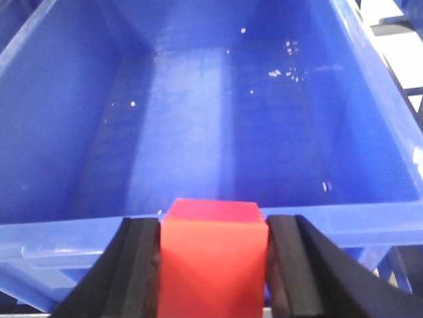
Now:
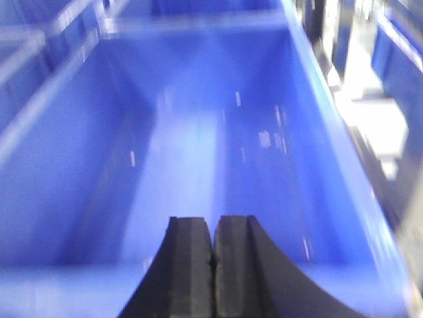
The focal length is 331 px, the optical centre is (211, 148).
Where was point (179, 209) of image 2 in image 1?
[186, 155]
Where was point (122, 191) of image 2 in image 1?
[124, 139]
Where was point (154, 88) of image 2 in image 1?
[149, 25]
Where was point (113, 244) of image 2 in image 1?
[119, 193]
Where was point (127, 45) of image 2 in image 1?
out of view
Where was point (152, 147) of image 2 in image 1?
[153, 92]
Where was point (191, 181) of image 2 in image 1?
[197, 125]
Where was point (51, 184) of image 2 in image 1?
[46, 134]
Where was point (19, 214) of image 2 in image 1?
[13, 166]
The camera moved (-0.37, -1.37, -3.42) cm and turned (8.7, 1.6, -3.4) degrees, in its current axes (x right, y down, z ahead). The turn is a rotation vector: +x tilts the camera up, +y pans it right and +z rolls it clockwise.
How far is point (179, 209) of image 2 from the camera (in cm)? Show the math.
In image 1: (186, 155)
Lens distortion: small
With the camera's turn undone = (186, 155) rotated by (-8.7, -1.6, 3.4) degrees = (174, 204)
Disparity in x = 174 - 179 = -5 px, too small to triangulate
Estimated depth ~ 47.3 cm
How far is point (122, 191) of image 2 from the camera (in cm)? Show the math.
In image 1: (124, 139)
Lens distortion: small
With the camera's turn undone = (124, 139) rotated by (-8.7, -1.6, 3.4) degrees = (113, 184)
Disparity in x = 113 - 122 = -9 px, too small to triangulate
Estimated depth ~ 50.9 cm
